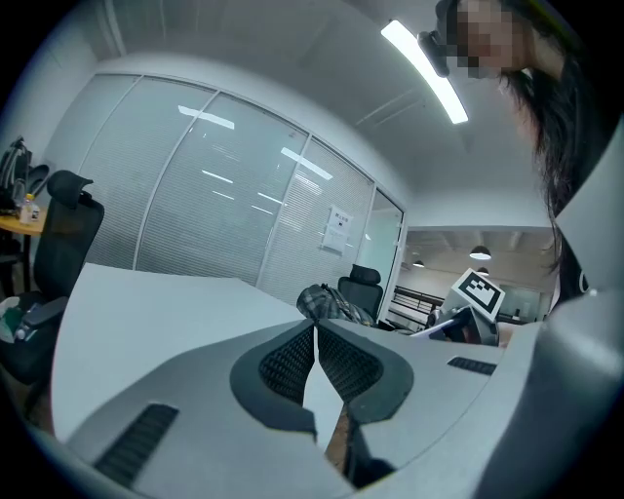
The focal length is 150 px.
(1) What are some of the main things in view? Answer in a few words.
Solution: Gripper jaws, white table, office chairs, partition, person
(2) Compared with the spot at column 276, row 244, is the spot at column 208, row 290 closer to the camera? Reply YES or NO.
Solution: YES.
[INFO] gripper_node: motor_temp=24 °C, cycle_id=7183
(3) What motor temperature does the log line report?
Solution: The log line reports a motor temperature of 24 °C.
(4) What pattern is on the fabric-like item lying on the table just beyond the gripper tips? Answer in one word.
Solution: Plaid
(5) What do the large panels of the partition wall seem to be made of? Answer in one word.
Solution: Glass
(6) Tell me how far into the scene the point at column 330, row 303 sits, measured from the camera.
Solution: 18 centimetres.
